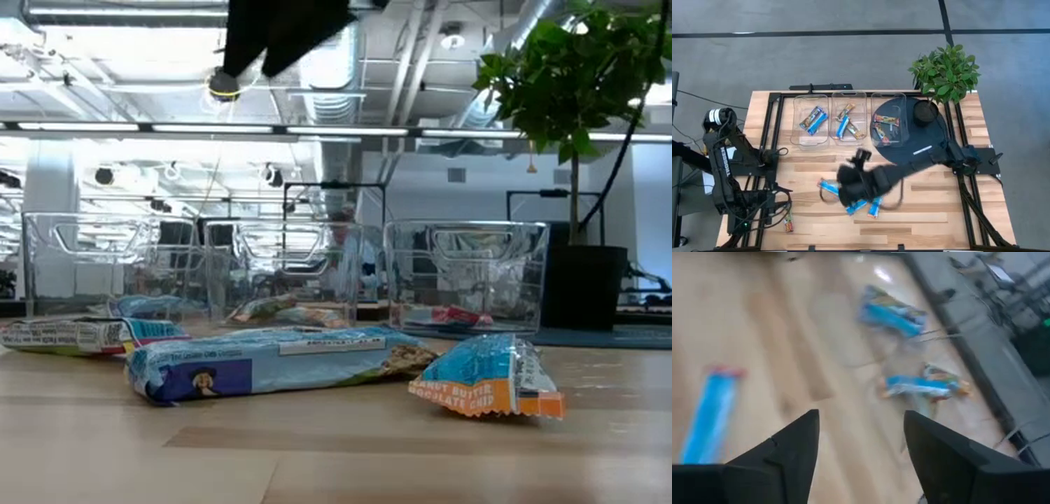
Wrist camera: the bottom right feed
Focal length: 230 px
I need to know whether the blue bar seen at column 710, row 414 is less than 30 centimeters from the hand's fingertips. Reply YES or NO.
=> YES.
